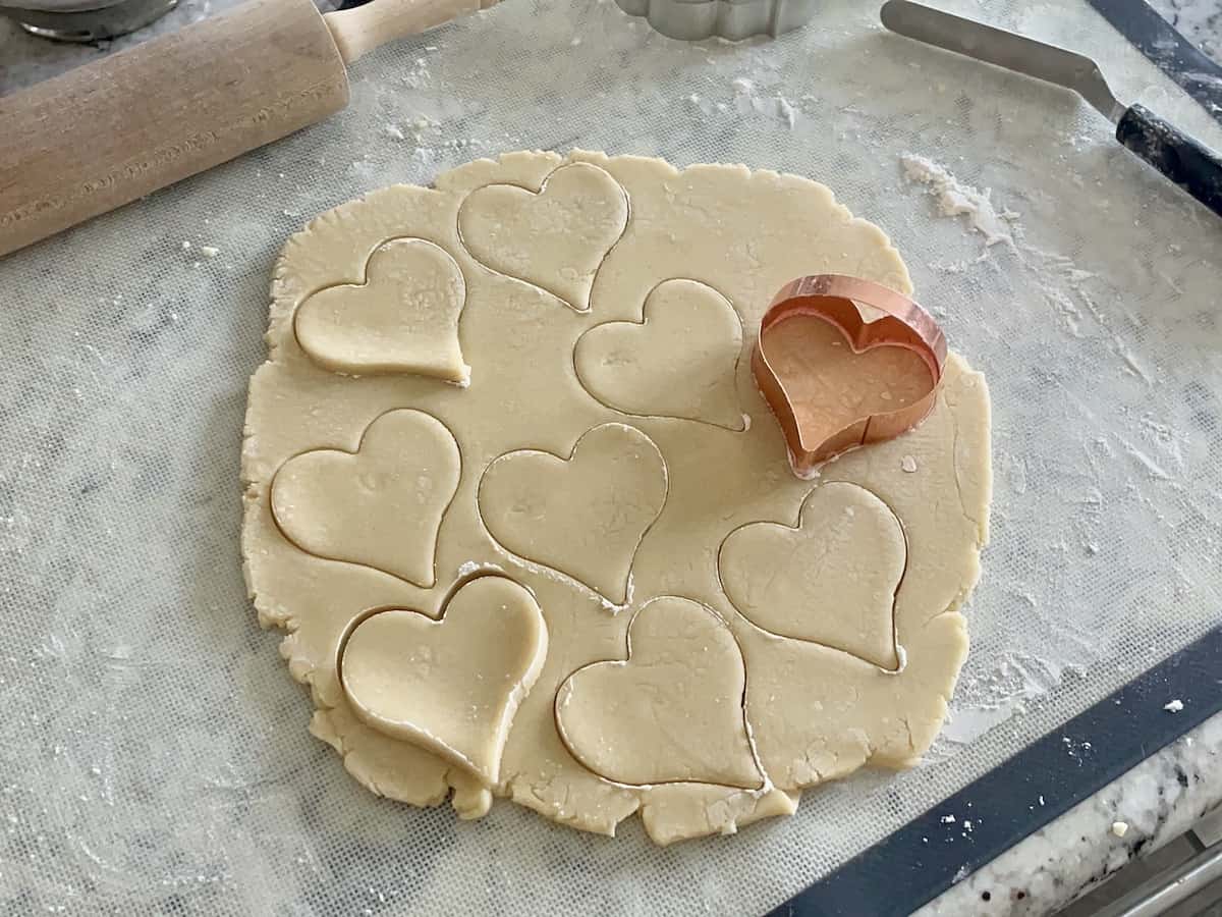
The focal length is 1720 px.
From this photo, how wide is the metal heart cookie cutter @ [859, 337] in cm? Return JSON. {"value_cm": 7.6}
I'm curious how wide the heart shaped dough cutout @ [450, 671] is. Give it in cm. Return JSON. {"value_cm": 7.7}
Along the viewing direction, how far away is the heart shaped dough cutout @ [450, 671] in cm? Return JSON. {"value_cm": 64.3}
